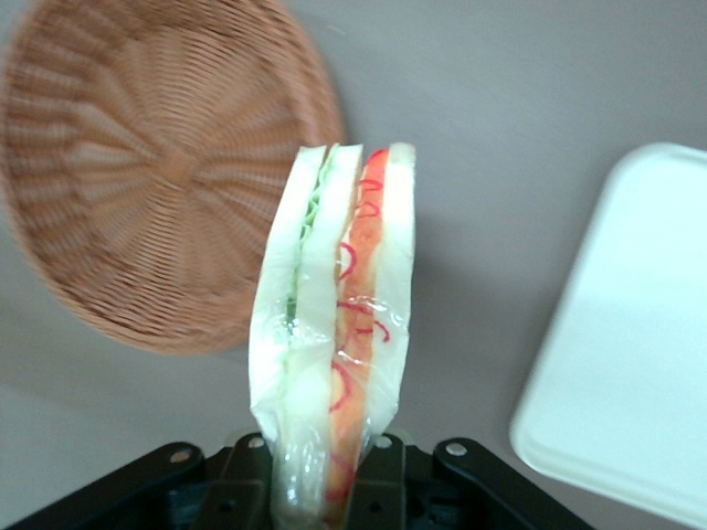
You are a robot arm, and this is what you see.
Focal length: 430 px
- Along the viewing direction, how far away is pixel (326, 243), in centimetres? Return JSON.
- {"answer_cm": 13.2}
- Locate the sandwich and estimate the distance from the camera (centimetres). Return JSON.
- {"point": [337, 343], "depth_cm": 11.7}
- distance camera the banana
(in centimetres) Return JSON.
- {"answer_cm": null}
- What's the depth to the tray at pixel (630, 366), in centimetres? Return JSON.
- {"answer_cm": 32.8}
